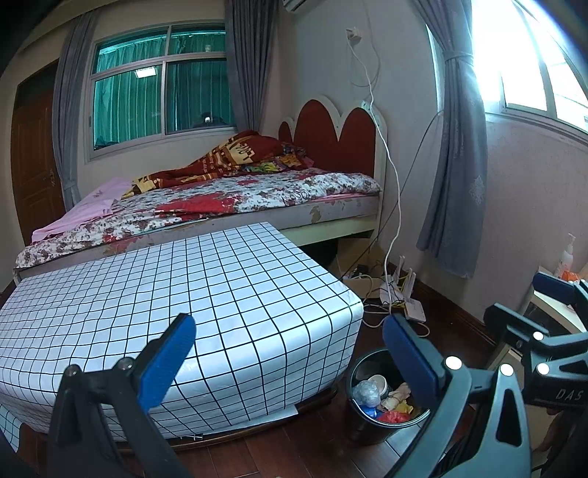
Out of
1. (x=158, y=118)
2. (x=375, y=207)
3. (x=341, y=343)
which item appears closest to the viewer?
(x=341, y=343)

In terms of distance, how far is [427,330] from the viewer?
32.57 inches

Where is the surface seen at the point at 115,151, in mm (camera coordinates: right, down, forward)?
(-1679, -971, 1550)

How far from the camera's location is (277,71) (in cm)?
186.0

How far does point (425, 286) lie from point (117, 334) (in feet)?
4.131

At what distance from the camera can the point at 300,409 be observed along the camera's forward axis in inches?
19.97

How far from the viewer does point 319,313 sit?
0.377 metres

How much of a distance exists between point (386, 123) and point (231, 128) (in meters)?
1.608

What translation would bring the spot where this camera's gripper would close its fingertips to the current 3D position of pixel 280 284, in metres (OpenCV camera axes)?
(-0.013, 0.035, 0.340)

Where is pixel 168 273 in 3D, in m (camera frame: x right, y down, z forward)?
(-0.311, 0.058, 0.526)

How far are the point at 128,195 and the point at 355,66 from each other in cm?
173.6

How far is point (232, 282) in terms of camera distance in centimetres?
48.0

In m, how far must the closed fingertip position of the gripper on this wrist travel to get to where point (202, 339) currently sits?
0.265

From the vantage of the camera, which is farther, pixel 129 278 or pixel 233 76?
pixel 233 76

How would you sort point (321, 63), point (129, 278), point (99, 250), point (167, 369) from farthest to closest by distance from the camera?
1. point (321, 63)
2. point (99, 250)
3. point (129, 278)
4. point (167, 369)

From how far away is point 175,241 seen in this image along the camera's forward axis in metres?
0.704

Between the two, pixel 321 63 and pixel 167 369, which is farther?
pixel 321 63

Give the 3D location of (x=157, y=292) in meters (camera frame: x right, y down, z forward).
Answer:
(-0.298, 0.095, 0.450)

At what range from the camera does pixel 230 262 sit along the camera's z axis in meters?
0.564

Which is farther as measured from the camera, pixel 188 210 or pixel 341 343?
pixel 188 210

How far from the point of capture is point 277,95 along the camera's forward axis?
198.7cm

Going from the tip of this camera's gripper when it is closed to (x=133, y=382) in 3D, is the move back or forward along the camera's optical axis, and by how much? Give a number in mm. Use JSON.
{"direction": "back", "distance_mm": 72}

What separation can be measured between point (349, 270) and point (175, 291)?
99.4 cm

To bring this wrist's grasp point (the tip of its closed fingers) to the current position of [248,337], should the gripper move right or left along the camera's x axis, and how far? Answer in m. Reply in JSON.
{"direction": "left", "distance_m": 0.062}

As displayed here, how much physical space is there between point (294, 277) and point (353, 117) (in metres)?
1.159

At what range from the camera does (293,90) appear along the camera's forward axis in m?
1.748

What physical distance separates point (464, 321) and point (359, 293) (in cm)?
57.4
